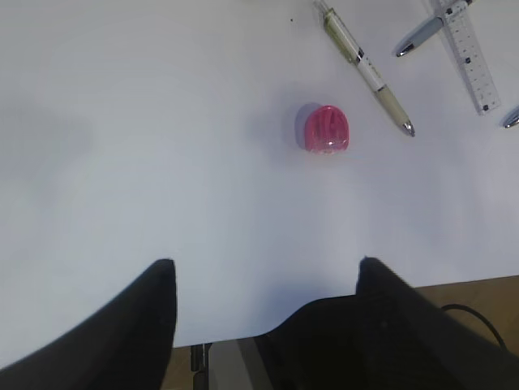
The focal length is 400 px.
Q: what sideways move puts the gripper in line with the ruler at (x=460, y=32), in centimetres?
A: right 18.8
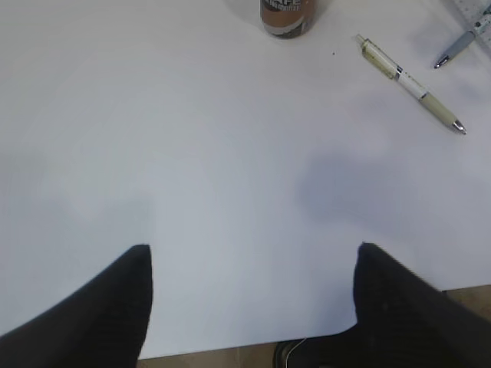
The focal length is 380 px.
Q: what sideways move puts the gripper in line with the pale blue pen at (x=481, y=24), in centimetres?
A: right 24.2
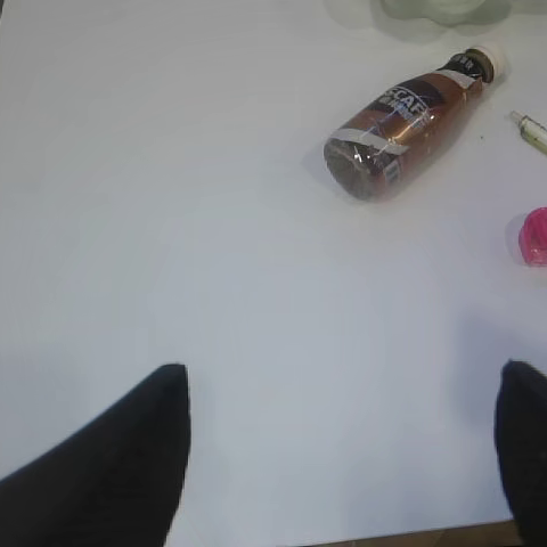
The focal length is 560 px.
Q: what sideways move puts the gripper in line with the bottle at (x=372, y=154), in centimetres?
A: right 2.4
